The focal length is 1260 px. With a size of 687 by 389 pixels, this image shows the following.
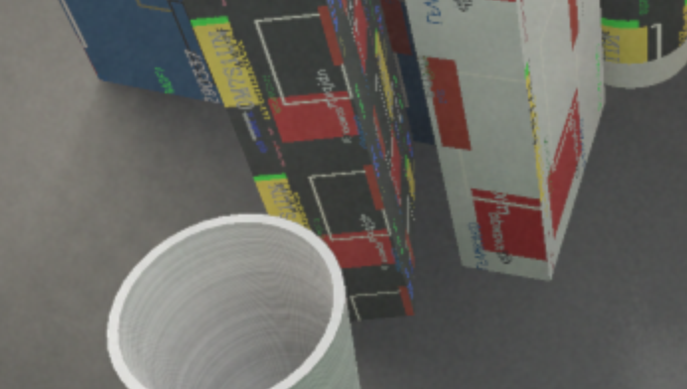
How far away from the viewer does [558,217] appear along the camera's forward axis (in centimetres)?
47.6

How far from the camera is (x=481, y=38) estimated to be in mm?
386

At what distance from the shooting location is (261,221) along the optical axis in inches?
15.63

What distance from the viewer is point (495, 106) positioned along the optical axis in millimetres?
409

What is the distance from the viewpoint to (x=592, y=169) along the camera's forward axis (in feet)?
1.673

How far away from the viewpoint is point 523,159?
0.426 m

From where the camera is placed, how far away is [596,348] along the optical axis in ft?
1.502

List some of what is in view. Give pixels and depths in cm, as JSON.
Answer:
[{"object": "box", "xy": [509, 10], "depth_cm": 37.2}]
